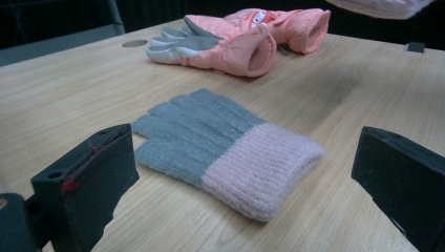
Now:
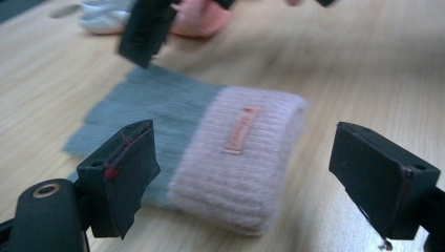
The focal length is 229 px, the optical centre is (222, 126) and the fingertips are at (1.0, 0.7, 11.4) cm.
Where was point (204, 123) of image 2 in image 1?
[238, 142]
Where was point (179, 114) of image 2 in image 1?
[220, 130]
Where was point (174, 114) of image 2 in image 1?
[217, 130]
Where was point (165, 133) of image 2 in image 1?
[205, 138]
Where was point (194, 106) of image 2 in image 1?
[233, 128]
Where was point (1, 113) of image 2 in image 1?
[70, 107]
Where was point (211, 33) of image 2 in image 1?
[256, 75]
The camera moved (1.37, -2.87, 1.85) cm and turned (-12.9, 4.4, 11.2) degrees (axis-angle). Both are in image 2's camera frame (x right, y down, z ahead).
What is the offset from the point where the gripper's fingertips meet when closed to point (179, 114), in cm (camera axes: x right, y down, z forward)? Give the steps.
In image 1: (220, 130)
Lens distortion: small
Without the rotation = (220, 130) rotated by (12.9, -4.4, -11.2) degrees = (198, 80)
Parallax in y = 80 - 114 = -34 px
Pixels from centre = 80 - 126 = -46 px
Depth = (focal length * move down - pixels from centre * move ahead) / parallax = (229 * (-2.87) - (-46) * 1.85) / (-34) = (-657.23 - (-85.1)) / (-34) = -572.13 / (-34) = 16.8 cm
Right of the camera = (x - centre x) * depth / focal length = (179 - 222) * 16.8 / 229 = -3.2 cm
Down from the camera = (y - centre y) * depth / focal length = (114 - 126) * 16.8 / 229 = -0.9 cm
Offset = (right, down, depth) - fingertips = (-3.2, -0.9, 16.8) - (1.0, 0.7, 11.4) = (-4.2, -1.6, 5.4) cm
Is that point where the fingertips would close? no
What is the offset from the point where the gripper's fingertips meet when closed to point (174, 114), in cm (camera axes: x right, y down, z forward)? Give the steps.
In image 1: (217, 130)
Lens distortion: small
Without the rotation = (217, 130) rotated by (12.9, -4.4, -11.2) degrees = (195, 81)
Parallax in y = 81 - 114 = -33 px
Pixels from centre = 81 - 126 = -45 px
Depth = (focal length * move down - pixels from centre * move ahead) / parallax = (229 * (-2.87) - (-45) * 1.85) / (-33) = (-657.23 - (-83.25)) / (-33) = -573.98 / (-33) = 17.4 cm
Right of the camera = (x - centre x) * depth / focal length = (174 - 222) * 17.4 / 229 = -3.6 cm
Down from the camera = (y - centre y) * depth / focal length = (114 - 126) * 17.4 / 229 = -0.9 cm
Offset = (right, down, depth) - fingertips = (-3.6, -0.9, 17.4) - (1.0, 0.7, 11.4) = (-4.6, -1.6, 6.0) cm
Is that point where the fingertips would close? no
